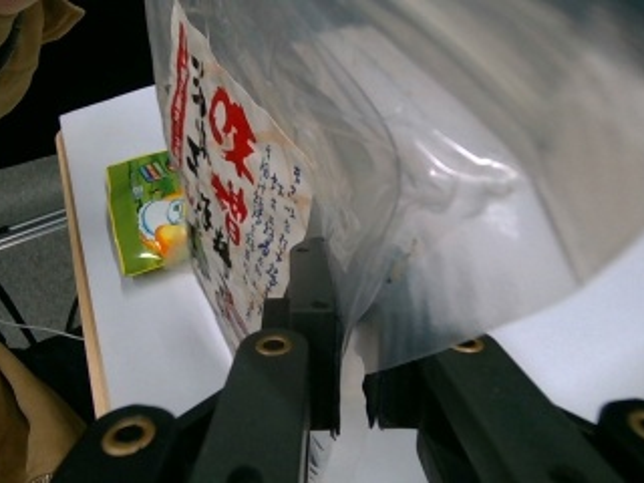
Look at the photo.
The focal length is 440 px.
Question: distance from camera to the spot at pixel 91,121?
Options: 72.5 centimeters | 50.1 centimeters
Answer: 50.1 centimeters

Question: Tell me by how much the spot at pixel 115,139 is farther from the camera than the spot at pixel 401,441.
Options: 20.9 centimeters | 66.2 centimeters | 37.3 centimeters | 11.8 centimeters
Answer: 20.9 centimeters

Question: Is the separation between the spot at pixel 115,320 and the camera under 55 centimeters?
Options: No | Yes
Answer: Yes

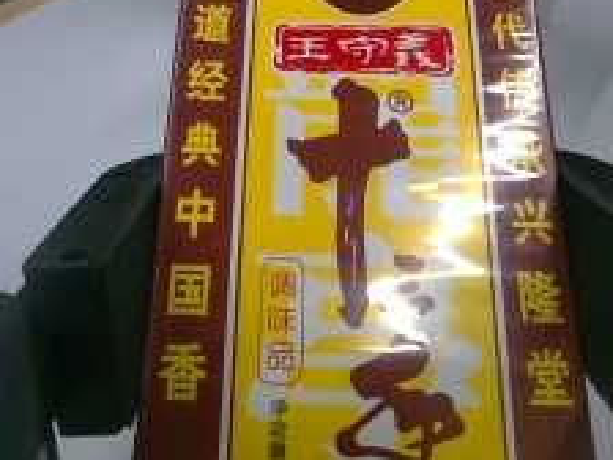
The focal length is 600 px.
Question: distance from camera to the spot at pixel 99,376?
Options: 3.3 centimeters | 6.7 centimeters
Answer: 6.7 centimeters

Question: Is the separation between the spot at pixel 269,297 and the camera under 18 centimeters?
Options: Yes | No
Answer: Yes

